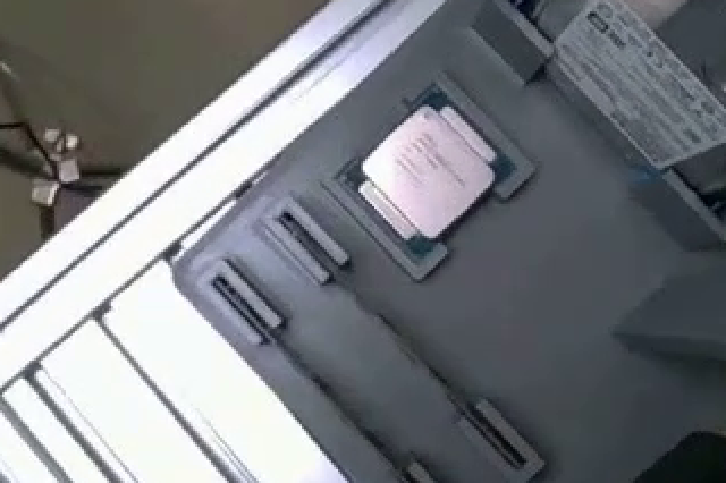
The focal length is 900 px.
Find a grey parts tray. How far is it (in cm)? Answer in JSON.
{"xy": [579, 300], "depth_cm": 35.8}
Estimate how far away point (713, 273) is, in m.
0.322
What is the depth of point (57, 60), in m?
1.206
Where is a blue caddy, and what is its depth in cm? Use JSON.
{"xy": [715, 30], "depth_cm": 23.7}
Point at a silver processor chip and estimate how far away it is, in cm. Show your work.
Position in the image: (432, 171)
Edges: (383, 216), (474, 130)
Apparent size = sqrt((474 - 383)^2 + (216 - 130)^2) = 125 px
True size: about 4.9 cm
Distance = focal length * true size / apparent size = 900 * 4.9 / 125 = 35.3 cm
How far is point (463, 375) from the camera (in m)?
0.361
